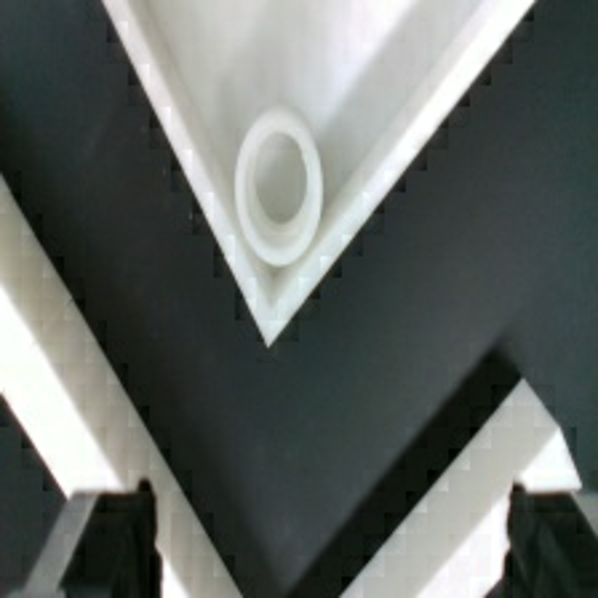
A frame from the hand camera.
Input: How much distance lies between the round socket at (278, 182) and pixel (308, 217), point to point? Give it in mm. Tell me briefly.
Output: About 26 mm.
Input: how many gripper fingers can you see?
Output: there are two gripper fingers.
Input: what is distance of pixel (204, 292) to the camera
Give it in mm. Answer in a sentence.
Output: The depth is 190 mm.
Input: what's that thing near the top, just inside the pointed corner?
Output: it's a white, hollow ring-shaped piece.
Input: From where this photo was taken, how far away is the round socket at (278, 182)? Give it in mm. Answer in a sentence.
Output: I'd estimate 181 mm.
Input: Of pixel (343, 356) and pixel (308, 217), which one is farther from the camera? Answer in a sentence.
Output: Pixel (343, 356) is the farther one.
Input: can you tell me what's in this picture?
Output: a white tray-like piece with a round ring in its corner sits on a dark surface, with white bars below it and dark gripper fingers at the bottom edge.
